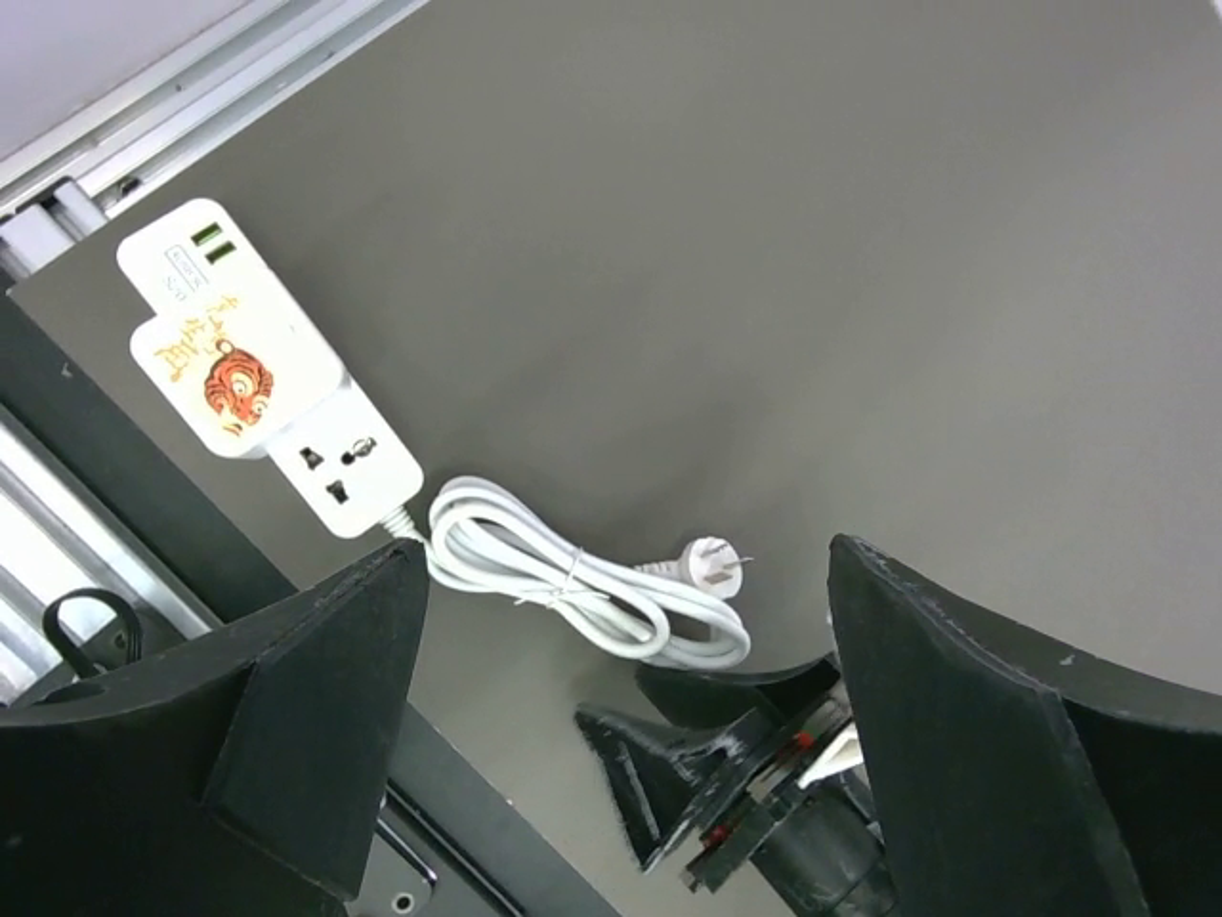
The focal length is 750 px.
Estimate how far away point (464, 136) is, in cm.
38.1
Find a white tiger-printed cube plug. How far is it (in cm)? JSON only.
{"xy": [235, 354], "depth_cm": 27.1}
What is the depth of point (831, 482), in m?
0.44
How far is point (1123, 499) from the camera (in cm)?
49.7
